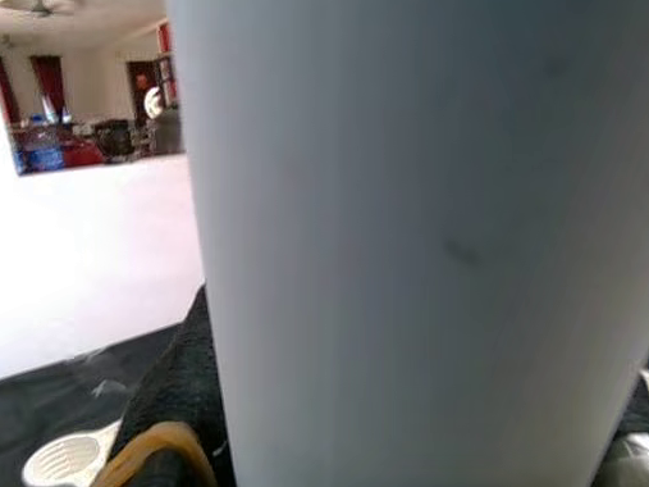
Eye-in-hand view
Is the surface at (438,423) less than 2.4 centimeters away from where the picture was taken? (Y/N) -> N
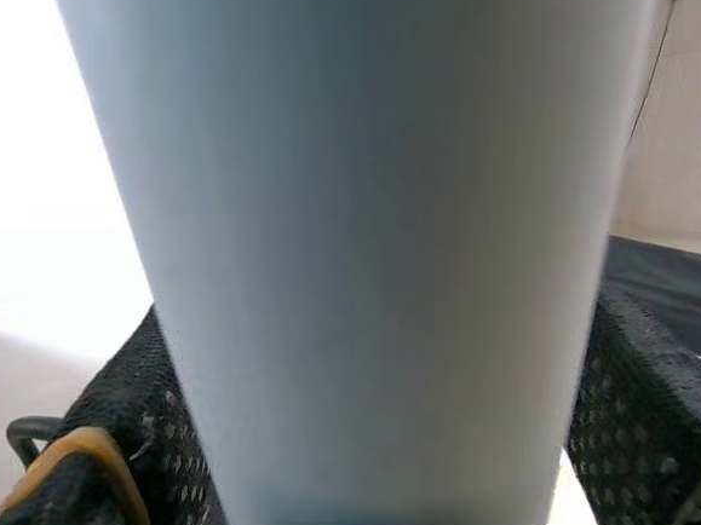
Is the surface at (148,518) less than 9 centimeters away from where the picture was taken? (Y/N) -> Y
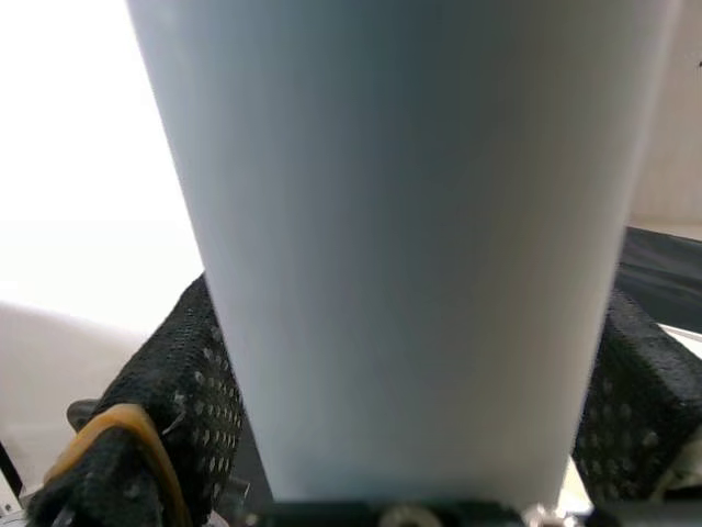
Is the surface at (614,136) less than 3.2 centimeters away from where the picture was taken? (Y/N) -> N
